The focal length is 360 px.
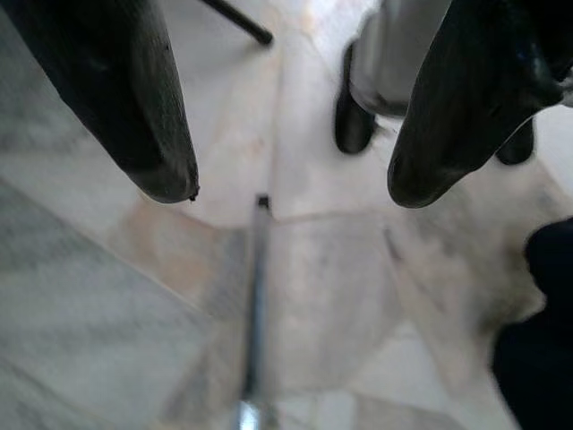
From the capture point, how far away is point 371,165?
60.2cm

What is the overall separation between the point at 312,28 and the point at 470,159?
1.991ft

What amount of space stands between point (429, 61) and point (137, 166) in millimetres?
63

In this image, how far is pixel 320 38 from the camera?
0.59 meters

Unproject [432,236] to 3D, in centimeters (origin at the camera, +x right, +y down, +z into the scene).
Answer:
(25.1, 2.3, 60.5)

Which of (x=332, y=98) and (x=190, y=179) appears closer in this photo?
(x=190, y=179)

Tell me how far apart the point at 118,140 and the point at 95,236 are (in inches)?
25.15

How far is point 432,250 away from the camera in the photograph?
60.6 cm

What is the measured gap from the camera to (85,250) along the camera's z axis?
628 millimetres

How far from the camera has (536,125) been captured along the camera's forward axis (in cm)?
58.9

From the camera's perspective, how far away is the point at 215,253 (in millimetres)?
615

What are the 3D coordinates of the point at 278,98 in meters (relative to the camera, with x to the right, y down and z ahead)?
(-0.011, -0.209, 0.600)

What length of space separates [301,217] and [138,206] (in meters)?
0.28

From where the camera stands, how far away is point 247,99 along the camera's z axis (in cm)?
60.2

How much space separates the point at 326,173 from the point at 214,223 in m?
0.21

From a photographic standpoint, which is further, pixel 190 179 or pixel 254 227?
pixel 254 227

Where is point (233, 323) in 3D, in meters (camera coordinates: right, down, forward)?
(-0.091, 0.177, 0.620)

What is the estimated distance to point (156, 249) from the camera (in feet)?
2.03

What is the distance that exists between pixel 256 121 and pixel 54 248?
0.42 m

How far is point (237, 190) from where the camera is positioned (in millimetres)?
610
